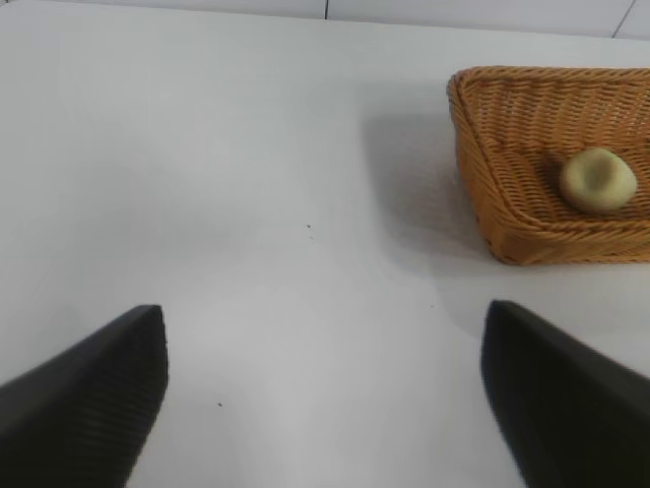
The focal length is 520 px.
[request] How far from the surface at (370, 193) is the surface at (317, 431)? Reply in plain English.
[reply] The actual distance between the surface at (317, 431) and the surface at (370, 193) is close to 8.7 inches.
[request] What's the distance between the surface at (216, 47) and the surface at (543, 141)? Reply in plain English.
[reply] The distance separating the surface at (216, 47) and the surface at (543, 141) is roughly 14.6 inches.
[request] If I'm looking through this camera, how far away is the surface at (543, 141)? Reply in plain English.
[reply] From the viewpoint of this photo, the surface at (543, 141) is 20.6 inches away.
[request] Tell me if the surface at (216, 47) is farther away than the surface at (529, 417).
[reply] Yes.
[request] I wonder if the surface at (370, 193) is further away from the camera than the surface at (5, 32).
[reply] No.
